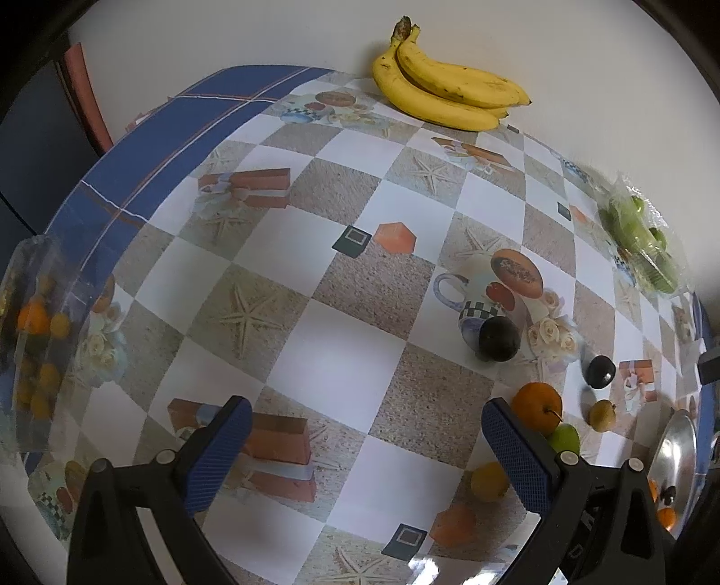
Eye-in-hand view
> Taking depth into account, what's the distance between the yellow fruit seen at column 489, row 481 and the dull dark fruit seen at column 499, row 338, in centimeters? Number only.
8.6
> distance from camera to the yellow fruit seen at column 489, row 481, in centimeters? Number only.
12.6
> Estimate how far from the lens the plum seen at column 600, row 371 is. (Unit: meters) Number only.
0.158
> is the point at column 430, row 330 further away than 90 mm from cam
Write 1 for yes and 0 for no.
1
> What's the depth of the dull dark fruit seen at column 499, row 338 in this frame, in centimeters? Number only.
15.5
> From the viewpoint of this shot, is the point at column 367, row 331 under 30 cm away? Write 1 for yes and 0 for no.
1
